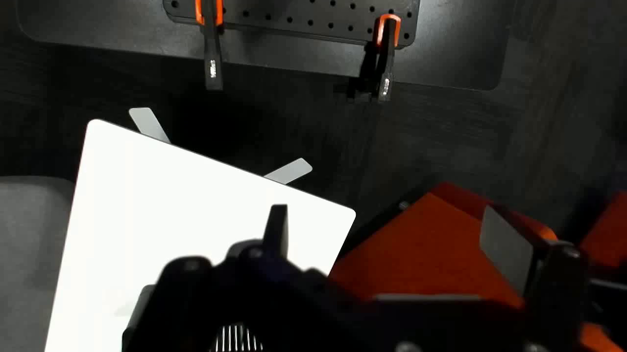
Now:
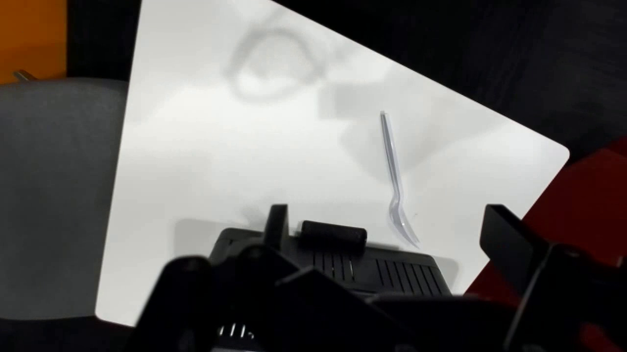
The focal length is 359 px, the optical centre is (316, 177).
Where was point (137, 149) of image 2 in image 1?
[78, 238]
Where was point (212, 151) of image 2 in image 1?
[132, 233]
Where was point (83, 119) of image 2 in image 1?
[10, 211]
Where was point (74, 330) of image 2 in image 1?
out of view
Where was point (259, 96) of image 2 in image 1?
[162, 197]
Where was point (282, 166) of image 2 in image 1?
[181, 238]
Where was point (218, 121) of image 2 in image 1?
[135, 214]
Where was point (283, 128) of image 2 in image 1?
[180, 214]
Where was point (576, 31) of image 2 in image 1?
[402, 111]
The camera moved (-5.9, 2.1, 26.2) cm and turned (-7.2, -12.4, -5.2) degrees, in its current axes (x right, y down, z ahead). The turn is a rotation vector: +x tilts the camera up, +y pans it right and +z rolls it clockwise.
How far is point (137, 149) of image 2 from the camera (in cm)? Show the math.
Same point in image 1: (78, 238)
Lens distortion: small
Corrected for the turn = (78, 238) rotated by (7.2, 12.4, 5.2) degrees = (177, 172)
Disparity in x = 177 − 137 = 40 px
Pixels from centre = 177 − 316 = -139 px
Depth = (focal length × move right − pixels from centre × move ahead) ÷ disparity = (359 × (-5.9) − (-139) × 26.2) ÷ 40 = (-2118.1 − (-3641.8)) ÷ 40 = 1523.7 ÷ 40 = 38.1 cm
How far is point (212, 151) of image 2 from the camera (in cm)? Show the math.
Same point in image 1: (132, 233)
Lens distortion: small
Corrected for the turn = (132, 233) rotated by (7.2, 12.4, 5.2) degrees = (221, 173)
Disparity in y = 173 − 151 = 22 px
Pixels from centre = 173 − 177 = -4 px
Depth = (focal length × move down − pixels from centre × move ahead) ÷ disparity = (359 × 2.1 − (-4) × 26.2) ÷ 22 = (753.9 − (-104.8)) ÷ 22 = 858.7 ÷ 22 = 39.0 cm
